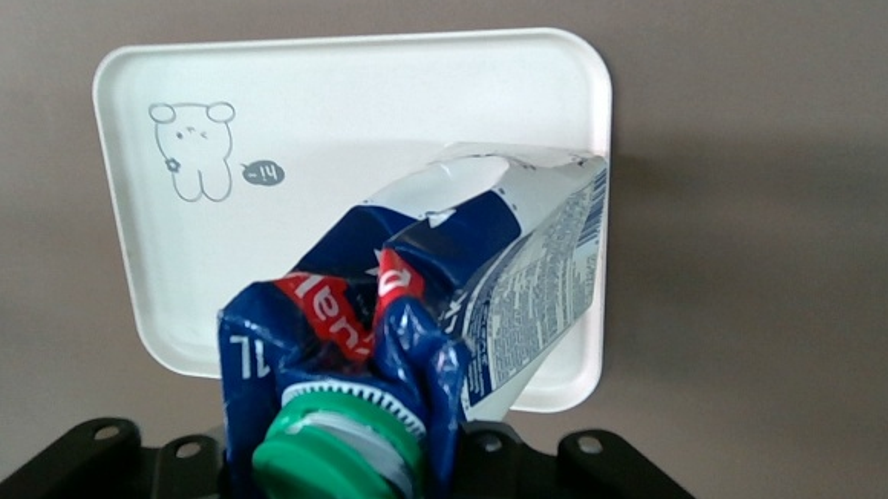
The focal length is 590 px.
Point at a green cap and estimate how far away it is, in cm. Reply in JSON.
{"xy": [325, 490], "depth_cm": 9.6}
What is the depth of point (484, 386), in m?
0.152
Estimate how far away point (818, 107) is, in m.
0.286
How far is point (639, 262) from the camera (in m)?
0.326
